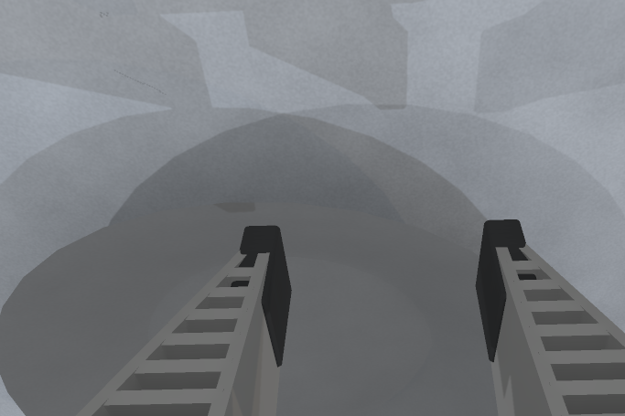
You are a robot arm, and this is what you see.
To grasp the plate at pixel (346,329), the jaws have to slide left.
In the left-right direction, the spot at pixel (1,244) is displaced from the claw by 10.4 centimeters to the left.
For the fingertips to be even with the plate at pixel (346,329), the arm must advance 3.5 centimeters.
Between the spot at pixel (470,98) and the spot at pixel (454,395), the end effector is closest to the spot at pixel (470,98).
